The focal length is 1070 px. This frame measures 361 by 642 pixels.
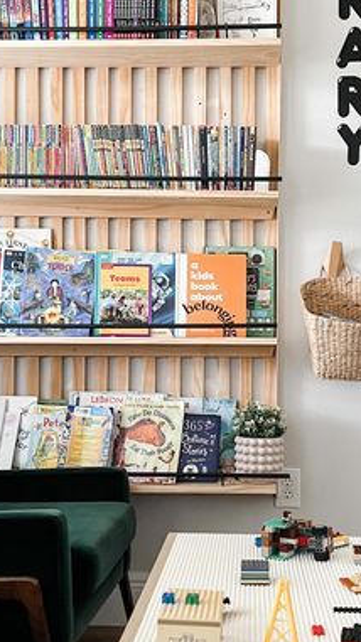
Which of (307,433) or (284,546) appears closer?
(284,546)

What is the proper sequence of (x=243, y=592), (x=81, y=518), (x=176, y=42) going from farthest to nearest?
(x=176, y=42) > (x=81, y=518) > (x=243, y=592)

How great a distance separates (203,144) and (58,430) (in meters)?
1.03

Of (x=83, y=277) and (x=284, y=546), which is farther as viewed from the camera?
(x=83, y=277)

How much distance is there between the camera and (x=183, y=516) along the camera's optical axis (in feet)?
11.7

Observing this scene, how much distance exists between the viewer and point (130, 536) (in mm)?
3156

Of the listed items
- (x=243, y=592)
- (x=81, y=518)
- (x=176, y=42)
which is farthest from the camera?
(x=176, y=42)

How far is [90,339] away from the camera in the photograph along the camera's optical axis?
341cm

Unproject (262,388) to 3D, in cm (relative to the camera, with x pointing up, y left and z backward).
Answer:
(-23, -27, -359)

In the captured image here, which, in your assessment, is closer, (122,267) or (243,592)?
(243,592)

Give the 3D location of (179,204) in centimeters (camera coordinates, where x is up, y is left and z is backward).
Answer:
(39, 0, -357)

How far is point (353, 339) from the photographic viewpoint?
10.7 ft

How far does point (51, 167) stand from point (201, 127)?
1.64ft

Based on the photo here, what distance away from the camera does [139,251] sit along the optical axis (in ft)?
11.8

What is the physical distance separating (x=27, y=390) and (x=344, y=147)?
134 cm

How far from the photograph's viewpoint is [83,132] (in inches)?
137

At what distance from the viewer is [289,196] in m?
3.58

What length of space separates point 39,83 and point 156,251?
2.29ft

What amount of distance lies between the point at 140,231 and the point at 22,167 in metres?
0.45

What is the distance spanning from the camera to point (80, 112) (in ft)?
11.9

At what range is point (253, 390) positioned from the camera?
11.8 ft

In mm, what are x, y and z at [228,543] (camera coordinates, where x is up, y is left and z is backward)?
(-553, -119, -2645)

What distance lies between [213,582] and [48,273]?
1.53 metres
